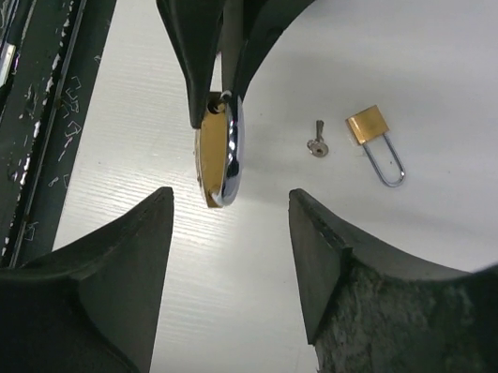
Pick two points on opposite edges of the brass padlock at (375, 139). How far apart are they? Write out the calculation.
Actual span ≈ 7.4 cm
Edges: (360, 111), (400, 184)
Apparent span = √((400 − 360)² + (184 − 111)²) = 83 px
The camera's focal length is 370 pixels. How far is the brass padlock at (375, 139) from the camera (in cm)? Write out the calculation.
Distance from the camera = focal length × actual span ÷ apparent span = 370 × 7.4 ÷ 83 = 33.0 cm
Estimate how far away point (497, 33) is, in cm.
33.8
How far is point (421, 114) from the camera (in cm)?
33.3
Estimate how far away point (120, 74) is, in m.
0.360
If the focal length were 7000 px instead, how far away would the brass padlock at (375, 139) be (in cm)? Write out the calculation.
Distance from the camera = focal length × actual span ÷ apparent span = 7000 × 7.4 ÷ 83 = 624.1 cm
